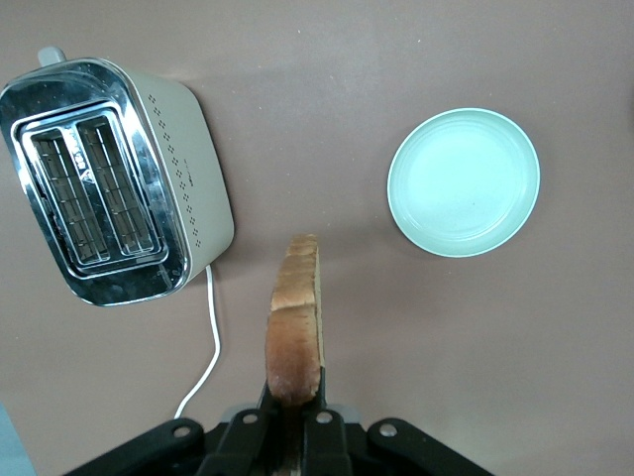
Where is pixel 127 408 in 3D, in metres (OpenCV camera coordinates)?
(-0.349, 0.300, 0.688)

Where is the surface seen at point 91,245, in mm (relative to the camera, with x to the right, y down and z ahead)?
(-250, 4, 416)

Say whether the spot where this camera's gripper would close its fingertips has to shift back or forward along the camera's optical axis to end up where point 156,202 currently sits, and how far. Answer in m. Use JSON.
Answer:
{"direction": "forward", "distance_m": 0.222}

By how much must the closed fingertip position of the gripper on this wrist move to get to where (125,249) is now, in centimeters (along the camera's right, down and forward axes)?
(-19.6, -5.4, 24.1)

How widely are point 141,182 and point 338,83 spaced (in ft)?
0.939

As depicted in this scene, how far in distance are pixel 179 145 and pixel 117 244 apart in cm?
12.7

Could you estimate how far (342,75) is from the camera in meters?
0.510

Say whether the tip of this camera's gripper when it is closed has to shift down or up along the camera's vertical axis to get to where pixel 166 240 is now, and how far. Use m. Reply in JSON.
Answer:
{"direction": "up", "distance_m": 0.064}

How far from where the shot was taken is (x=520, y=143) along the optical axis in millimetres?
499

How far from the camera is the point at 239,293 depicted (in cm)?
60.8

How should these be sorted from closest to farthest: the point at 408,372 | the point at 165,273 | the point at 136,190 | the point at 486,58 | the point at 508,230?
the point at 136,190 < the point at 165,273 < the point at 486,58 < the point at 508,230 < the point at 408,372

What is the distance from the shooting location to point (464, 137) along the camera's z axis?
51.2 cm

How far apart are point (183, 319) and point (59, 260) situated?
0.249m

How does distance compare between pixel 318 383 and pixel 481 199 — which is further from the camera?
pixel 481 199

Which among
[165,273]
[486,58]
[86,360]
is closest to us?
[165,273]

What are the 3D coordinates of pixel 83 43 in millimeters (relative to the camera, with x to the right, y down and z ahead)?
(-328, -275, 527)

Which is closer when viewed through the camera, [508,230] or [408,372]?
[508,230]

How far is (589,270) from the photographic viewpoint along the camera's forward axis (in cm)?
55.0

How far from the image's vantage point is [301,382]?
0.123 meters

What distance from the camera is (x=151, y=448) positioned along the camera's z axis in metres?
0.101

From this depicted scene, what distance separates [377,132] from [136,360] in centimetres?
54.8

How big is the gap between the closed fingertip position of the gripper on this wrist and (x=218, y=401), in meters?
0.572

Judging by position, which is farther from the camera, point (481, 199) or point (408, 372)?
point (408, 372)

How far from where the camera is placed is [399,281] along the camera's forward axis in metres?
0.580

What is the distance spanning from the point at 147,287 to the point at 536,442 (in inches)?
25.85

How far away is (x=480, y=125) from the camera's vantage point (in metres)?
0.502

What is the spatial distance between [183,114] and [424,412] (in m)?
0.580
